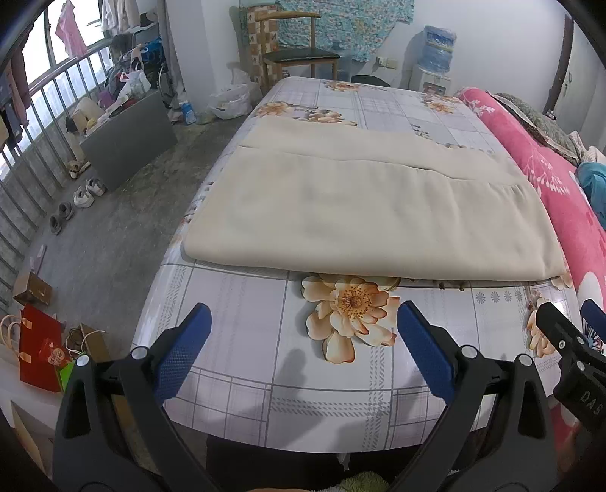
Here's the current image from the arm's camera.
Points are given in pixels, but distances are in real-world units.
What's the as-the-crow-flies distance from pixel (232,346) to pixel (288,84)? About 0.620 m apart.
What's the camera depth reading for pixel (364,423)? 0.142 m.
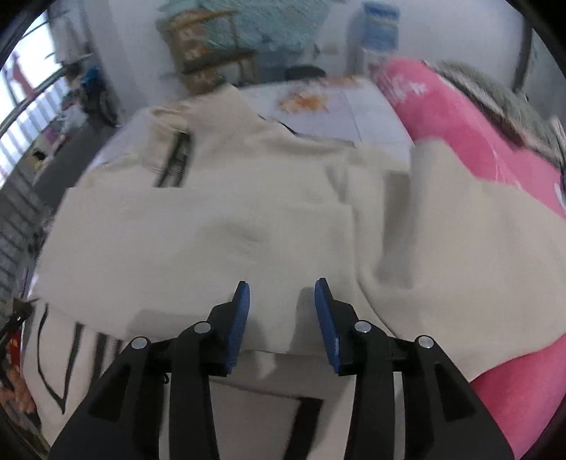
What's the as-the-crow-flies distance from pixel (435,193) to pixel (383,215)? About 0.048 m apart.
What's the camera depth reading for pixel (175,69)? 1.254 m.
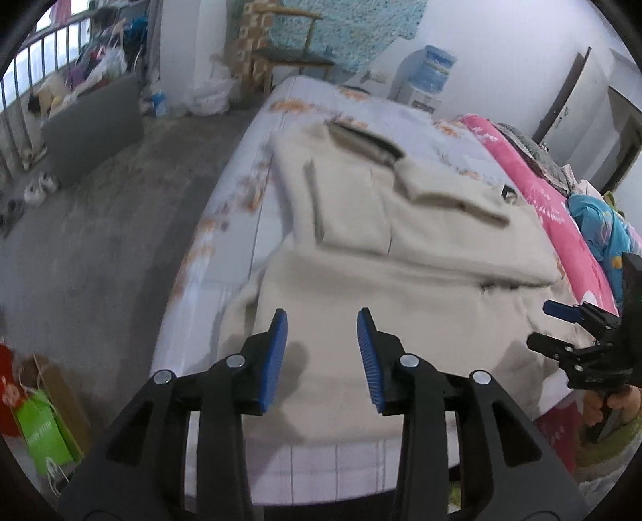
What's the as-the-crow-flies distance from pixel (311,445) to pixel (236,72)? About 1.999 m apart.
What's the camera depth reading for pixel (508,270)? 0.233 m.
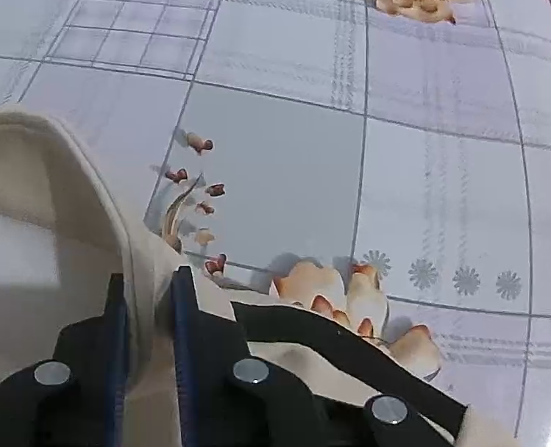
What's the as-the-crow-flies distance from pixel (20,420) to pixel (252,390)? About 0.039 m apart.
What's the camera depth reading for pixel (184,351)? 0.085 m.
